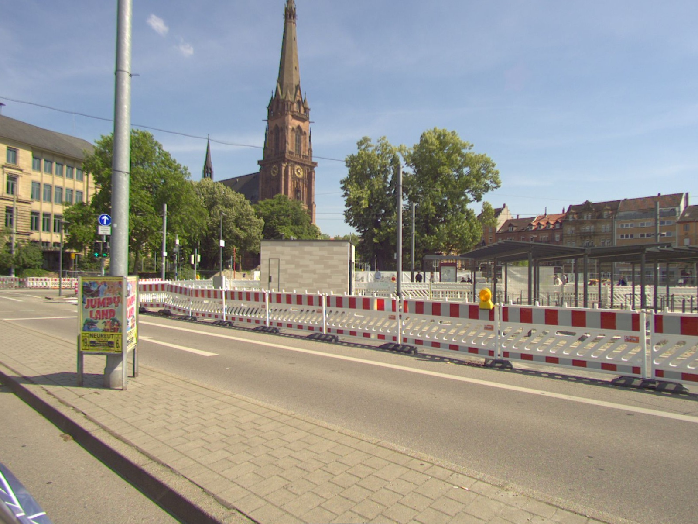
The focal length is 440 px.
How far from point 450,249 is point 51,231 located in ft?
198

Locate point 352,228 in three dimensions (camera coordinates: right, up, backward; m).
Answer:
(0.48, 4.48, -59.17)

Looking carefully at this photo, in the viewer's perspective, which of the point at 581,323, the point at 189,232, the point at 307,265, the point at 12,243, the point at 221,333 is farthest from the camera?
the point at 189,232

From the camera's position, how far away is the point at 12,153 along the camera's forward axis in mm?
61186

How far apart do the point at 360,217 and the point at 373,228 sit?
2.72m

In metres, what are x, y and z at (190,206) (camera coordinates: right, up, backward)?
(-22.71, 7.71, -62.26)

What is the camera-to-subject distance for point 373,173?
59681mm

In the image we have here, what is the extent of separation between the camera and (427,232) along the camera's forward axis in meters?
59.5

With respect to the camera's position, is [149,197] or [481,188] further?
[149,197]

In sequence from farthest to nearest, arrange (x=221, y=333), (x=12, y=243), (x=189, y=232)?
(x=189, y=232) > (x=12, y=243) > (x=221, y=333)

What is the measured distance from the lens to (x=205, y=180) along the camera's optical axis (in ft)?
231

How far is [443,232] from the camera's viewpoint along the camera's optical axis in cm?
5280

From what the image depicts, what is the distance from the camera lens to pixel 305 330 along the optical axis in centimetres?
1093

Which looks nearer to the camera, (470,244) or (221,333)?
(221,333)

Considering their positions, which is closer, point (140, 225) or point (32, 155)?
point (140, 225)

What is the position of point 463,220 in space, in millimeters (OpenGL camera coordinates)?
(14585, 5068, -55187)

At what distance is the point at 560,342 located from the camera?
997cm

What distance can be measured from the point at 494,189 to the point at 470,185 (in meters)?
4.92

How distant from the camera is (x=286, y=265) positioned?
58.6ft

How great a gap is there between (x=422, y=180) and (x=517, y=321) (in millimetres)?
49930

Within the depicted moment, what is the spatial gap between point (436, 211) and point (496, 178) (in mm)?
9228

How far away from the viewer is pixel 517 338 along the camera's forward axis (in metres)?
11.1

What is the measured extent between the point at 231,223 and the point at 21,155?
30.6m
